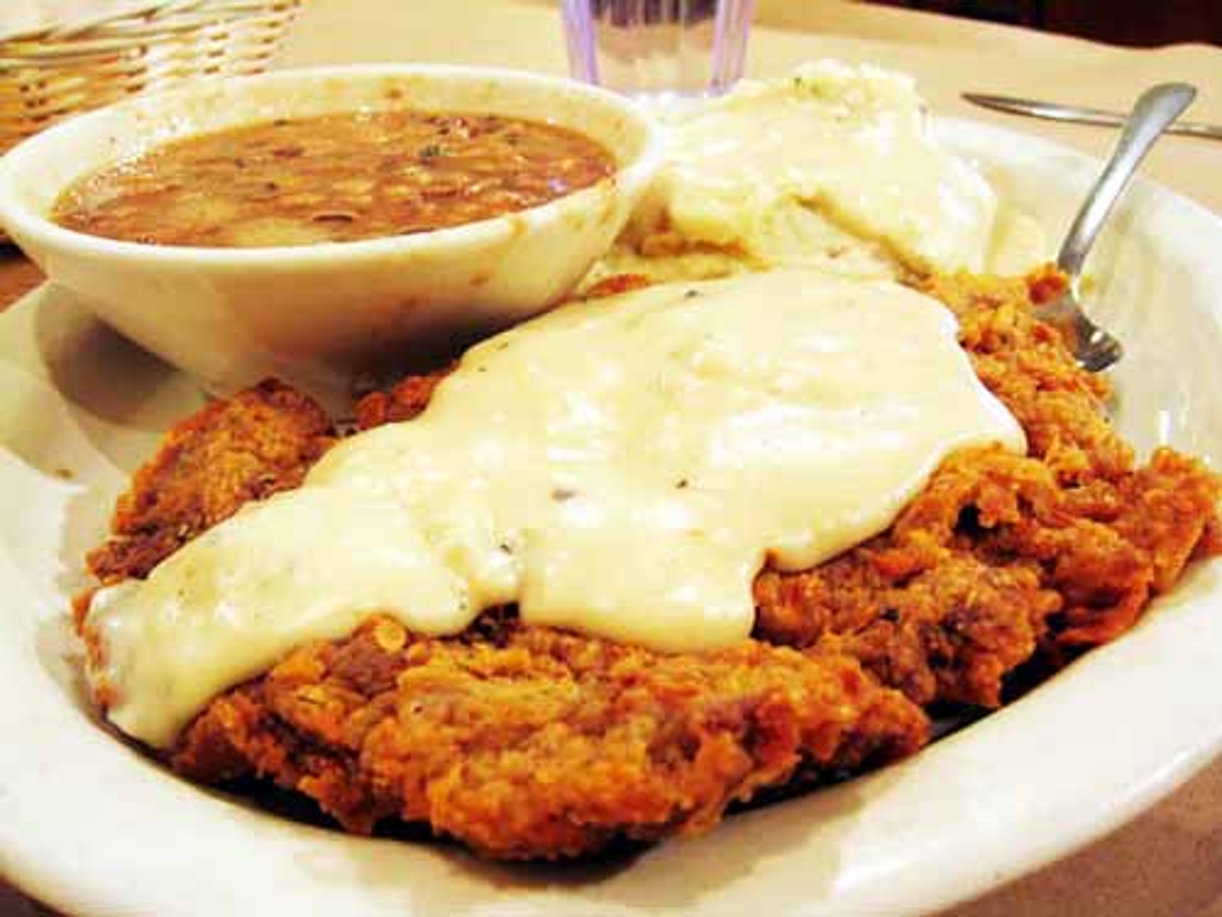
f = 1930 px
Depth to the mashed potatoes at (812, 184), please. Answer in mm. Its depth is about 531 millimeters.
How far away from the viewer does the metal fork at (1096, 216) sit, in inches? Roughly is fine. Estimated at 21 inches.
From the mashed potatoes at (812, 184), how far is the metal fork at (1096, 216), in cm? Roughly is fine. They're about 8 centimeters apart.
